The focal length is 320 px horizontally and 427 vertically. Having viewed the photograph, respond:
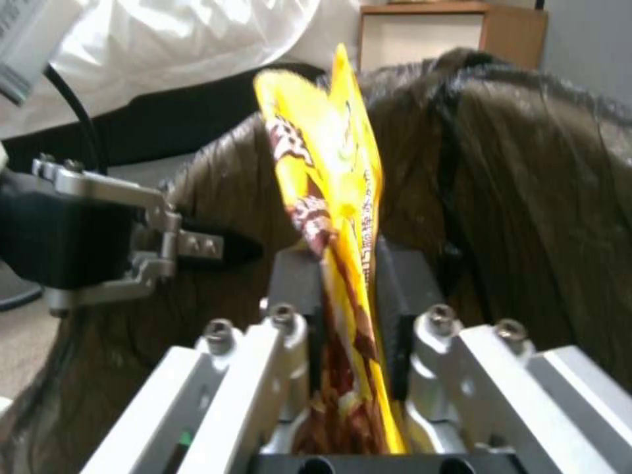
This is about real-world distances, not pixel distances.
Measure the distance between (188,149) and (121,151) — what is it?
140 mm

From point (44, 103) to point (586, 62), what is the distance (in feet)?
3.895

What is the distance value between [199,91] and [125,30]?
0.610ft

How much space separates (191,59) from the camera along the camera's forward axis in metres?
0.651

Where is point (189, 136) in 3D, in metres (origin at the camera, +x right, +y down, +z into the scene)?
(-0.298, -0.177, 0.757)

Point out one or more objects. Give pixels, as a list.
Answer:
- yellow wrapper [336, 197]

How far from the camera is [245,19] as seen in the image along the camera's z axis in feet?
2.263

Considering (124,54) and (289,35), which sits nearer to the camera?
(124,54)

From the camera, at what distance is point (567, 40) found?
81.3 centimetres

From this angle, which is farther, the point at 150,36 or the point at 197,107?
the point at 197,107

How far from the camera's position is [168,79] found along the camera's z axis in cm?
66.2

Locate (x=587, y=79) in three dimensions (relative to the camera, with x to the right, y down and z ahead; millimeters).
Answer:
(687, -297, 799)

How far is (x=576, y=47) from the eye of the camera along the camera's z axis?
2.634ft

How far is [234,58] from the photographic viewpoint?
2.321 feet

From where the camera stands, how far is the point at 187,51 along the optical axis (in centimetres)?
63.8

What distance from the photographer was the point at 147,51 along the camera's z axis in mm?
595

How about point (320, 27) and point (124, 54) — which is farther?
point (320, 27)

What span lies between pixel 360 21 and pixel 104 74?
0.676 m
